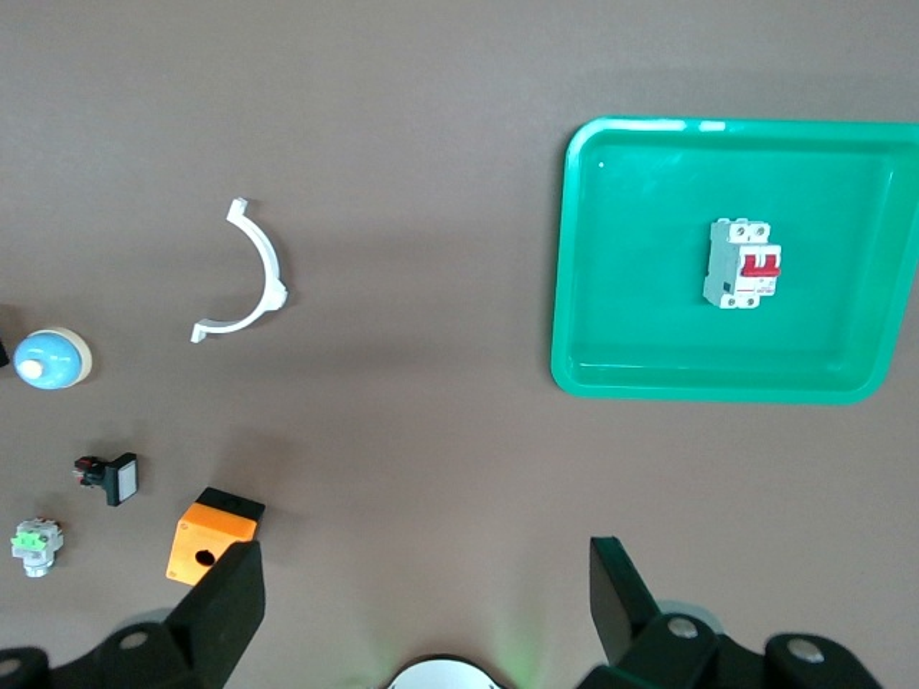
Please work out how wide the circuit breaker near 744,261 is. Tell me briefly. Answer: The circuit breaker near 744,261 is roughly 6.2cm across.
